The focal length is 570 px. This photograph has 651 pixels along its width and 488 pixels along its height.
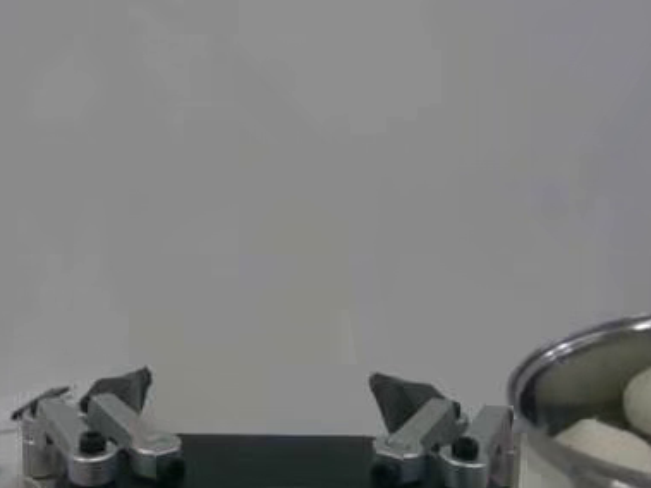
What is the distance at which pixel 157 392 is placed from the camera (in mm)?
720

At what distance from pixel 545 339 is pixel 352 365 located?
0.722ft

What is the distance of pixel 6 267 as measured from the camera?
0.72m

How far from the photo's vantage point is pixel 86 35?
68.8 centimetres

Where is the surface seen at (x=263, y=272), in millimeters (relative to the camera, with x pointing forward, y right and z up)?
(698, -79, -35)

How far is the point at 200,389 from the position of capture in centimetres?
71.6

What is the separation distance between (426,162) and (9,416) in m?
0.59

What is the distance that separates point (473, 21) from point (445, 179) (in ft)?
0.58

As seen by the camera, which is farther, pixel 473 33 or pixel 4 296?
pixel 4 296

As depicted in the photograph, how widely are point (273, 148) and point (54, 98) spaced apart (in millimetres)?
301

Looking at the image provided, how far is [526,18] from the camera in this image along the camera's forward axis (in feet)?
2.14

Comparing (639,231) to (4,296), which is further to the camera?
(4,296)

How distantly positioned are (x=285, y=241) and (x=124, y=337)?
0.823 feet

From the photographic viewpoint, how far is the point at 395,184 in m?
0.68

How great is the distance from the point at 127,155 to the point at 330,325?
1.096ft

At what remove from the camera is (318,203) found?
68.7cm

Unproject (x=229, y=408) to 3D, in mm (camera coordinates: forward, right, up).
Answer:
(717, -125, -211)

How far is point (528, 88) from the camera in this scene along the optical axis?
25.88 inches

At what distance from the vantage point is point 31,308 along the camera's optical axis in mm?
721

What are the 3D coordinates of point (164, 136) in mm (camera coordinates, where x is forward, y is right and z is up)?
(692, -204, 135)
